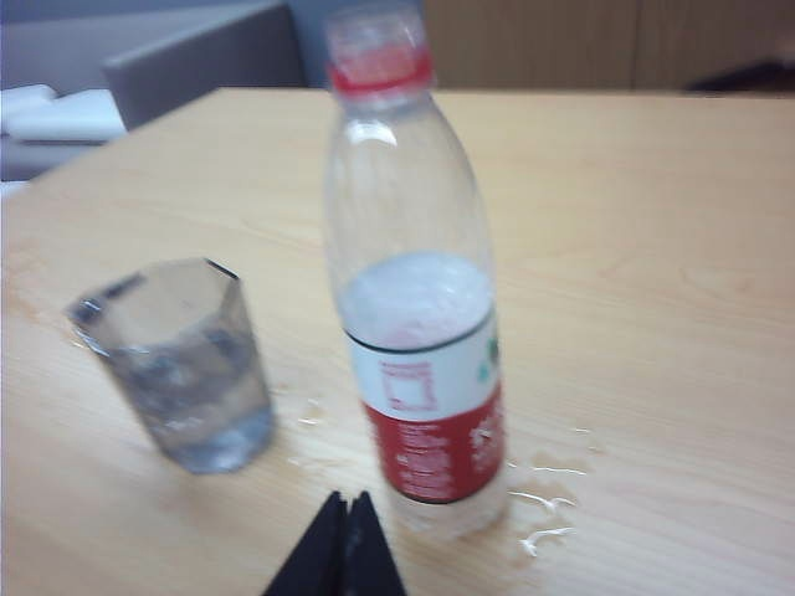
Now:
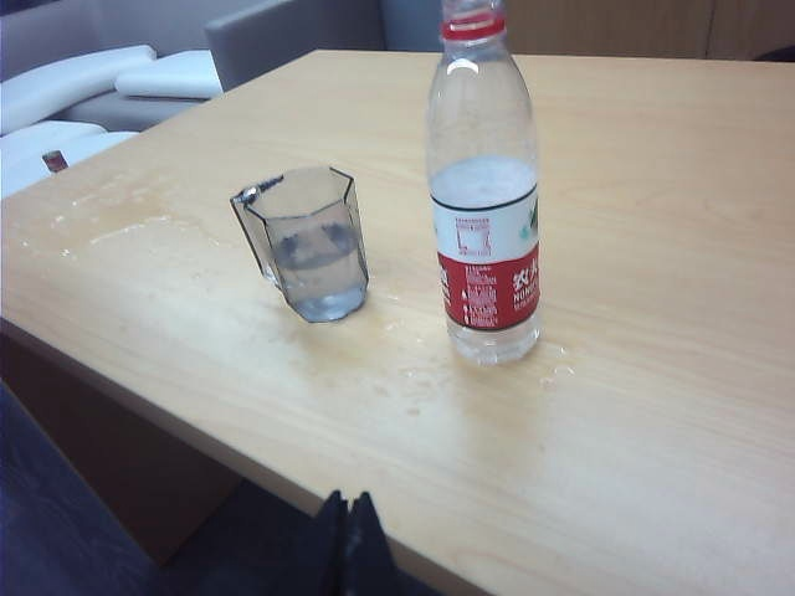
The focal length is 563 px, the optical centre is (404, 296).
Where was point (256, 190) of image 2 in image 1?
[105, 301]
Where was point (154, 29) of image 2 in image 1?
[55, 68]
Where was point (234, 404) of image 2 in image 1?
out of view
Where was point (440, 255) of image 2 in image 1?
[363, 403]
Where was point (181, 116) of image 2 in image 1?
[59, 172]
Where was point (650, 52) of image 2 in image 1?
[577, 85]
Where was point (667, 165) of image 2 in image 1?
[628, 223]
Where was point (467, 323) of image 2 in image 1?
[410, 492]
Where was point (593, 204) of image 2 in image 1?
[550, 276]
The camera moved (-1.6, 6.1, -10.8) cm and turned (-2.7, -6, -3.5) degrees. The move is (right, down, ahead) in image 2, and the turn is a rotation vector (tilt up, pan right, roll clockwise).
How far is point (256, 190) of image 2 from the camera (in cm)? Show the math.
Match in image 1: (105, 301)
Lens distortion: small
With the camera's turn undone = (105, 301) rotated by (2.7, 6, 3.5) degrees = (178, 259)
Parallax in x = 178 - 256 = -78 px
Pixels from centre = 178 - 404 = -226 px
Depth = (focal length * move right - pixels from centre * move ahead) / parallax = (563 * (-1.6) - (-226) * (-10.8)) / (-78) = (-900.8 - 2440.8) / (-78) = -3341.6 / (-78) = 42.8 cm
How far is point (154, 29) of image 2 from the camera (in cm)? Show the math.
Match in image 1: (55, 68)
Lens distortion: small
With the camera's turn undone = (55, 68) rotated by (2.7, 6, 3.5) degrees = (140, 32)
Parallax in x = 140 - 154 = -14 px
Pixels from centre = 140 - 404 = -264 px
Depth = (focal length * move right - pixels from centre * move ahead) / parallax = (563 * (-1.6) - (-264) * (-10.8)) / (-14) = (-900.8 - 2851.2) / (-14) = -3752 / (-14) = 268.0 cm
